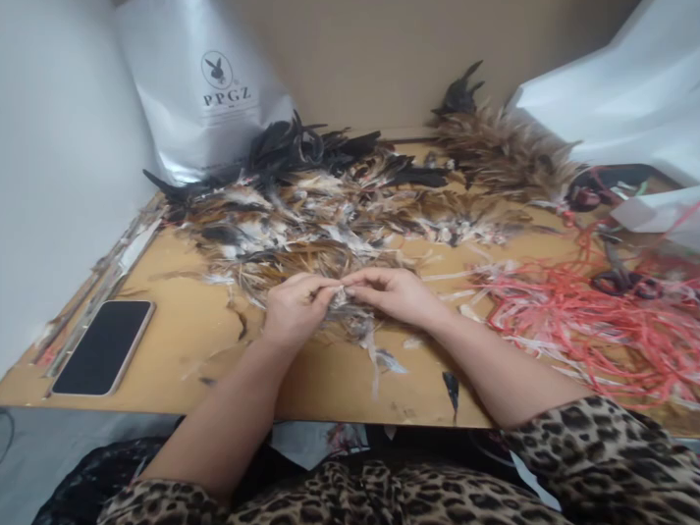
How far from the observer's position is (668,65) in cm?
64.5

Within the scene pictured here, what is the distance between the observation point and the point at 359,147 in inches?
26.96

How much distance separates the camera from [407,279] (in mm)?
341

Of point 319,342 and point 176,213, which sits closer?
point 319,342

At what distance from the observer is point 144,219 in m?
0.56

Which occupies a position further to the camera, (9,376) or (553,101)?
(553,101)

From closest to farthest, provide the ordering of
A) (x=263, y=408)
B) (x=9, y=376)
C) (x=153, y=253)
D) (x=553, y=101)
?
(x=263, y=408)
(x=9, y=376)
(x=153, y=253)
(x=553, y=101)

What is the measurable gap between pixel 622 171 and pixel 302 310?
2.167 ft

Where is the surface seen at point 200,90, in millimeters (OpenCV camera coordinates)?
(-234, -355, 471)

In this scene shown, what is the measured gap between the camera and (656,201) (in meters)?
0.49

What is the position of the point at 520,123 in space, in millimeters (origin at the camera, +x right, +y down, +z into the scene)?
(307, -341, 655)

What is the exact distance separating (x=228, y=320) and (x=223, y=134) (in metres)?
0.43

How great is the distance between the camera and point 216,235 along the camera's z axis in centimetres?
45.5

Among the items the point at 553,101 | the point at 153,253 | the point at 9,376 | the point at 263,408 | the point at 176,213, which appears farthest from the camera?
the point at 553,101

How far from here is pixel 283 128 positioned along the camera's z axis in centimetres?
58.2

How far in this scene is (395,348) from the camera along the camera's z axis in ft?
1.24

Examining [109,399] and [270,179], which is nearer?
[109,399]

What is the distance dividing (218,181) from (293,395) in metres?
0.52

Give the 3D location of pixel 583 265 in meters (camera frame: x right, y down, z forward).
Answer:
(0.314, 0.008, 0.483)

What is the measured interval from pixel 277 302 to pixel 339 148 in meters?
0.51

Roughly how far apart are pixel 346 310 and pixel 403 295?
0.09 metres

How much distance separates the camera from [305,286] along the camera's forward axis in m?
0.33

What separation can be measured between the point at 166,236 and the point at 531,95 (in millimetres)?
809
